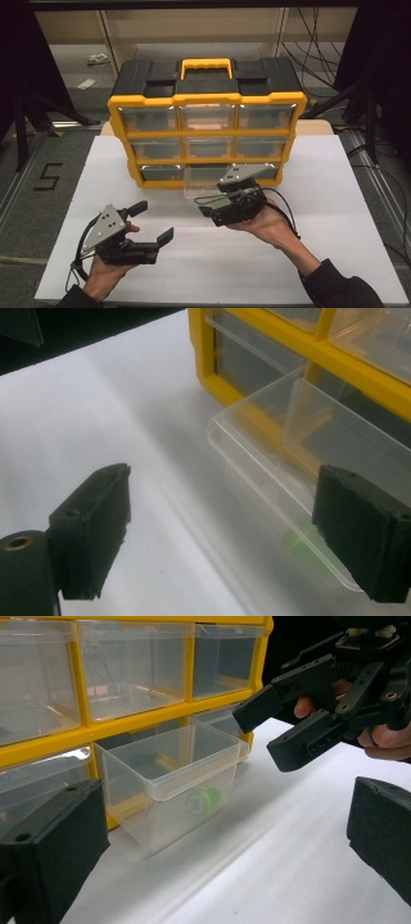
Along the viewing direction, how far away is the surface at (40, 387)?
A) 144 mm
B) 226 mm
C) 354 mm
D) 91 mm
C)
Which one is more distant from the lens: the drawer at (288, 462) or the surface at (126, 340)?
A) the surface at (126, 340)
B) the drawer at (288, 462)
A)
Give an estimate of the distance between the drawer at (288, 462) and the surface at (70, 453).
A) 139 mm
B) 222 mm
B)
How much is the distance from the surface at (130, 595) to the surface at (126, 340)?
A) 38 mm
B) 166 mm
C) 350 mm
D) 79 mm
C)
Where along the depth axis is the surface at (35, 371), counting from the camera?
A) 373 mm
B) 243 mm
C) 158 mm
A)
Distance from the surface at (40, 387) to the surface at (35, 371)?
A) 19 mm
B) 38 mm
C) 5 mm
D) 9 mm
B)
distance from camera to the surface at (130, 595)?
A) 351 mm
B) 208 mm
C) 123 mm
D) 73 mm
B)
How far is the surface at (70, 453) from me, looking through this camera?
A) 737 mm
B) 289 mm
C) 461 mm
B)
